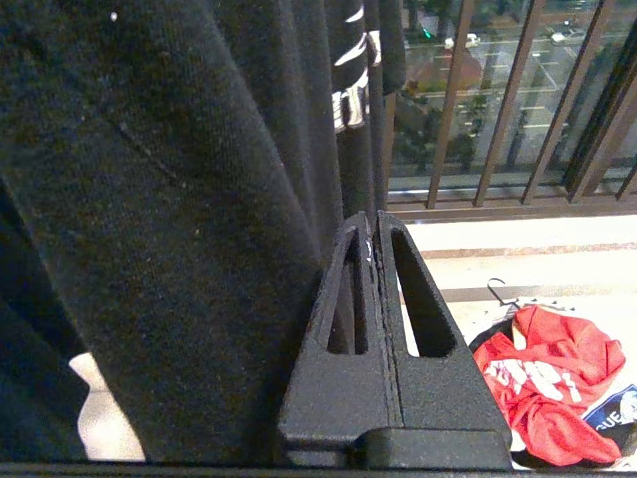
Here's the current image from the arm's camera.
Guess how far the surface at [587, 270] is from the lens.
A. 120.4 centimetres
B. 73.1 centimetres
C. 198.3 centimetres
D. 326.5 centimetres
A
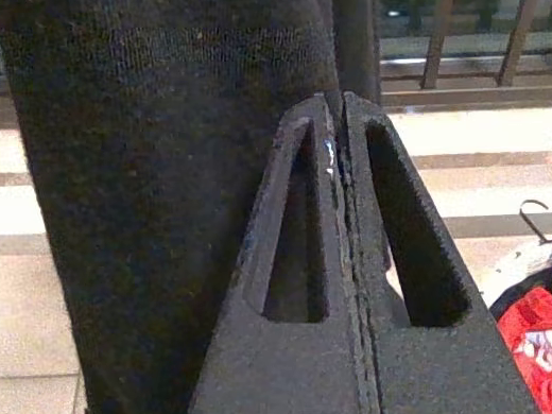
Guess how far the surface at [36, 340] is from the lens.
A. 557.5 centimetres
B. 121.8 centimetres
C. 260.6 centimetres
B
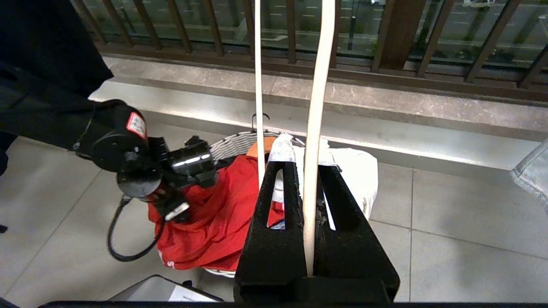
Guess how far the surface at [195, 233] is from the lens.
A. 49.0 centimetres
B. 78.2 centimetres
A
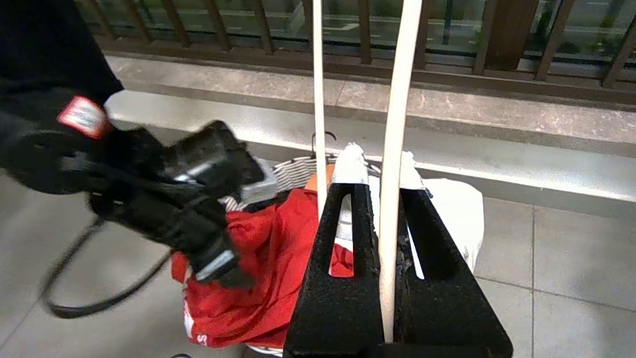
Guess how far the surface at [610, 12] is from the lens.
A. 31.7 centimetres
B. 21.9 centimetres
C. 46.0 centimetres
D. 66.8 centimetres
D
